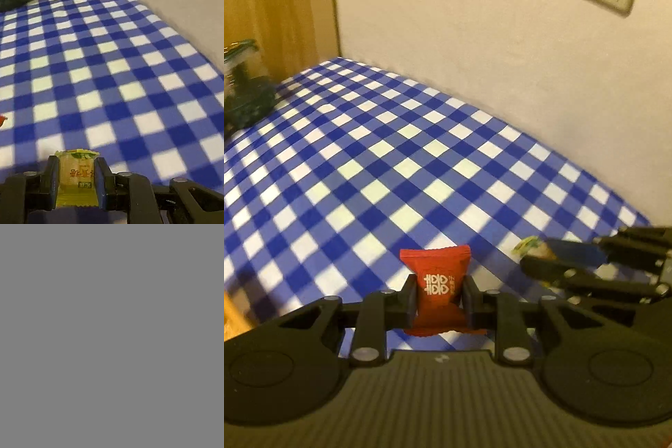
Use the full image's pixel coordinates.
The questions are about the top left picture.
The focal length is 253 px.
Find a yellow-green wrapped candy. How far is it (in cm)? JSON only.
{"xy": [77, 169], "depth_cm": 13.4}
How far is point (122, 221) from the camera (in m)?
0.194
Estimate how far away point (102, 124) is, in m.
0.278
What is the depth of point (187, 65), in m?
0.329
